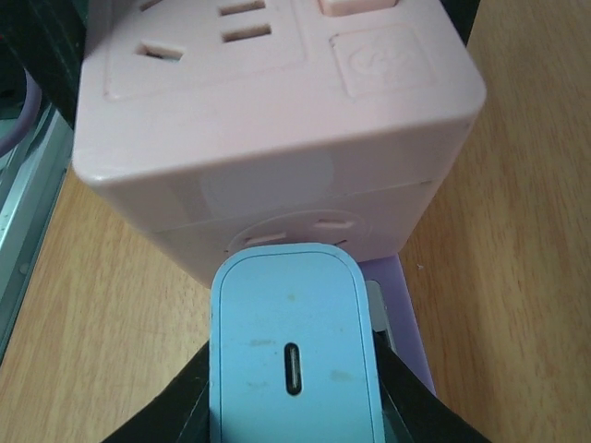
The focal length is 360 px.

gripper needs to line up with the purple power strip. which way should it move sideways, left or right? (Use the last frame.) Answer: right
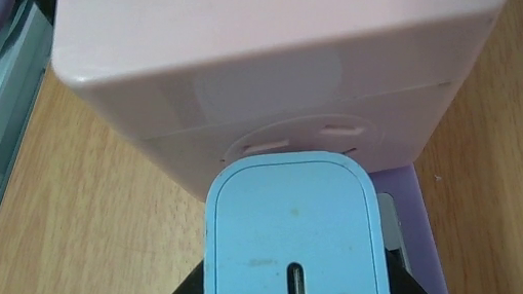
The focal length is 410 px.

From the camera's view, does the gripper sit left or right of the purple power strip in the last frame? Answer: left
